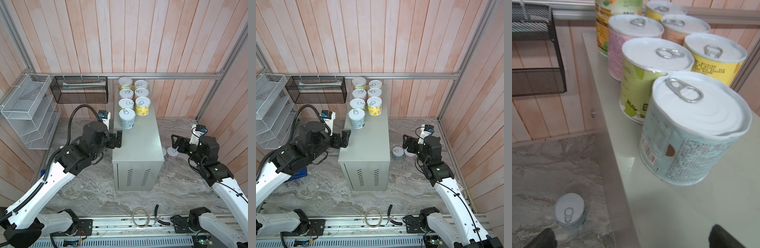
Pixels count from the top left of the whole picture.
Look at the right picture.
**Side offset from my fingertips to the green-label can at (635, 80)?**
Right 0.6 centimeters

**Vertically, in the gripper's view, how far is the green-label can at (635, 80) from the jaws' center line?**
Up 7.1 centimeters

**The green-label can at (635, 80) — how far ahead of the fingertips along the approach axis?**
10.4 centimeters

